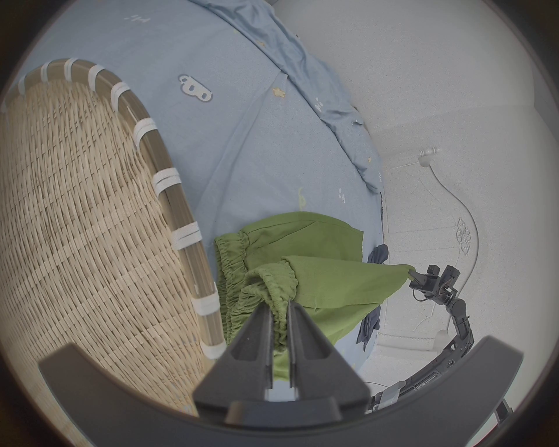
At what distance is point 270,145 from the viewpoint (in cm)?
21.9

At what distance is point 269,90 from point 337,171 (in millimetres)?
279

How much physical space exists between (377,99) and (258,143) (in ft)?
5.19

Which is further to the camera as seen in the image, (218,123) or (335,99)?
(335,99)

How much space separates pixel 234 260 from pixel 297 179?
17.9cm

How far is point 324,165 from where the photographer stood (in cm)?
35.3

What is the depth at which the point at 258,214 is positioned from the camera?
18.7 cm

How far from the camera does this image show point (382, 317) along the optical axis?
29.15 inches

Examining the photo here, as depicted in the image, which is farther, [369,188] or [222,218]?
[369,188]

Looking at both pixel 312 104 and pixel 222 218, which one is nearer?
pixel 222 218

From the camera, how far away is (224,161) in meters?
0.16

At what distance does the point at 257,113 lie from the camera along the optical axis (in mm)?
206

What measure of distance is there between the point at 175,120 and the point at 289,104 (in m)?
0.26

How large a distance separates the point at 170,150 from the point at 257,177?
0.11 meters

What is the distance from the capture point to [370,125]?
4.123 ft

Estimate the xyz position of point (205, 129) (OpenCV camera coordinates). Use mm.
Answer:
(-83, -107, 144)

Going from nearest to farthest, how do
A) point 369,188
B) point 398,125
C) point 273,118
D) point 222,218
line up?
point 222,218
point 273,118
point 369,188
point 398,125

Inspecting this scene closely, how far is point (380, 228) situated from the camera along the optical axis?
0.86 meters

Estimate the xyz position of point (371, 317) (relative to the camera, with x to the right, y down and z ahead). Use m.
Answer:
(0.405, 0.414, 0.532)

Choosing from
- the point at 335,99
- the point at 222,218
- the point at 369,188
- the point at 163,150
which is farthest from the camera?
the point at 369,188

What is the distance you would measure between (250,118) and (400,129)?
5.633 ft

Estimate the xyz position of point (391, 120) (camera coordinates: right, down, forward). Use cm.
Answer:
(113.0, -104.4, 110.7)

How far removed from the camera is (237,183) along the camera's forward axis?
169mm
